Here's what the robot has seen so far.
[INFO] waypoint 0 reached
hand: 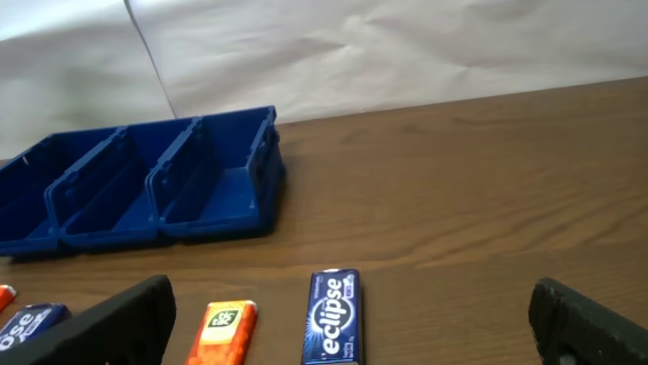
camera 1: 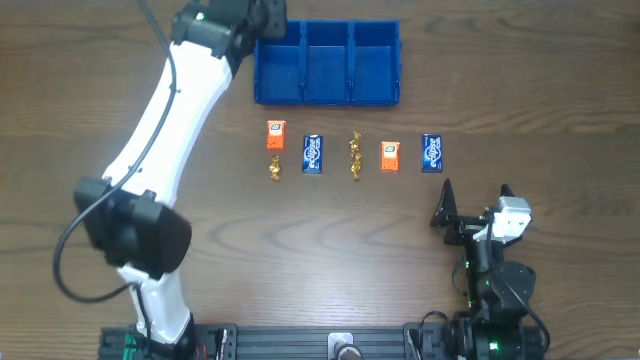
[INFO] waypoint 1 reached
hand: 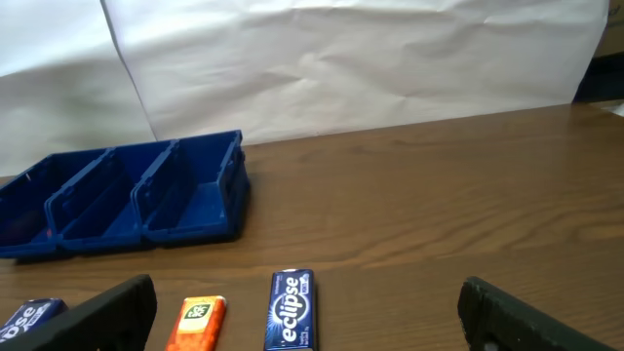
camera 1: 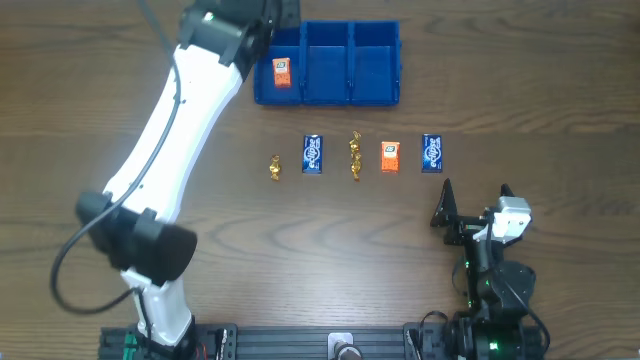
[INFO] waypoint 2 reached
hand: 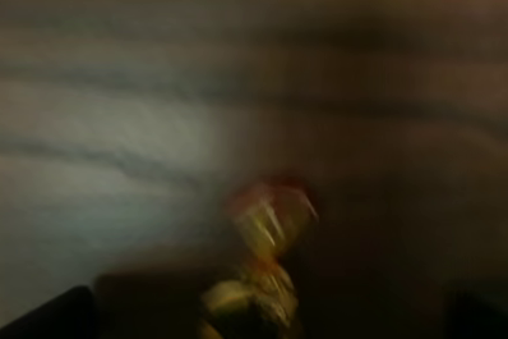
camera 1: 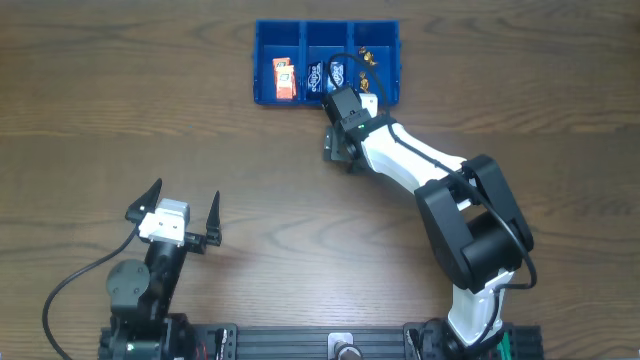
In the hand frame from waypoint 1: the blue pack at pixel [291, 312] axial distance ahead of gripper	10.6 centimetres
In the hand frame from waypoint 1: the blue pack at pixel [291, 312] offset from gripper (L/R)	1.8 centimetres left
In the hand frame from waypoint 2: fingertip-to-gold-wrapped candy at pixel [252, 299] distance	1.3 centimetres
